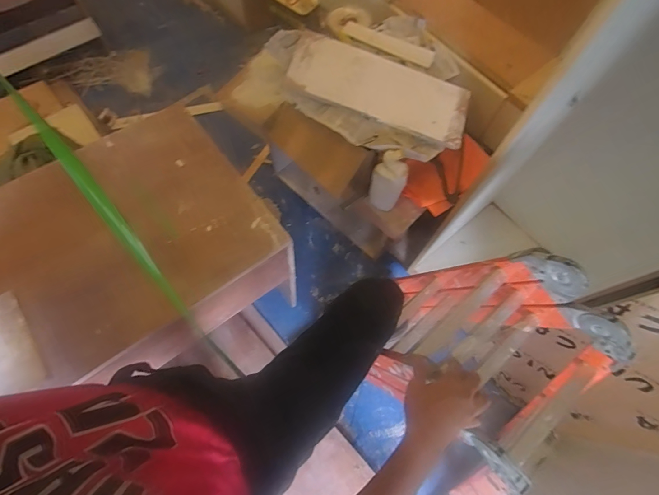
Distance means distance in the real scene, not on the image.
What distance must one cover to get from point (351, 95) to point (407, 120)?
0.18m

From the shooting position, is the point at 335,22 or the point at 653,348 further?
the point at 335,22

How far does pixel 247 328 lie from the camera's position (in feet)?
5.19

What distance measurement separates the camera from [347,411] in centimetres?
158.4

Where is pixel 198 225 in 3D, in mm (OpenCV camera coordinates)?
(-366, -63, 1008)

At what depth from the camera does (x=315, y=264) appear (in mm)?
1794

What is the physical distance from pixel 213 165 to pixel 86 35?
1.77 m

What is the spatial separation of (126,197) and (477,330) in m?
0.97

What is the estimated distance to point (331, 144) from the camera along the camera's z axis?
1.11 meters

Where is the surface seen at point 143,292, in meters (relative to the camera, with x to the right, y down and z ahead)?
(-0.466, 0.113, 0.903)

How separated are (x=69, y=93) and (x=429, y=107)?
6.797 feet

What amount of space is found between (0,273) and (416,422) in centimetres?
106.0

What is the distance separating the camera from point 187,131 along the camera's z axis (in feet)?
3.62

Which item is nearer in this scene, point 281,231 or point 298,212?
point 281,231

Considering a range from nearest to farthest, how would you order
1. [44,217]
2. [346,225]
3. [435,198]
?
[44,217] < [435,198] < [346,225]

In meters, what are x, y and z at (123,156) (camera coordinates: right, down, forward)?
(-0.610, -0.269, 1.067)

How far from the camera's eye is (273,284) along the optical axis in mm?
1219

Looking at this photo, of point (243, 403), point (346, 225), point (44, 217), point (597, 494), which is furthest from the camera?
point (346, 225)

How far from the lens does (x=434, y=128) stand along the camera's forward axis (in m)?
1.05

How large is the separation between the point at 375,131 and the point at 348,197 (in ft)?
0.81

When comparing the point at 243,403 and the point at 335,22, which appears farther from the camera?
the point at 335,22

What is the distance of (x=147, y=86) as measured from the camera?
7.033ft

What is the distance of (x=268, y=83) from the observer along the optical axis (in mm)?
1364
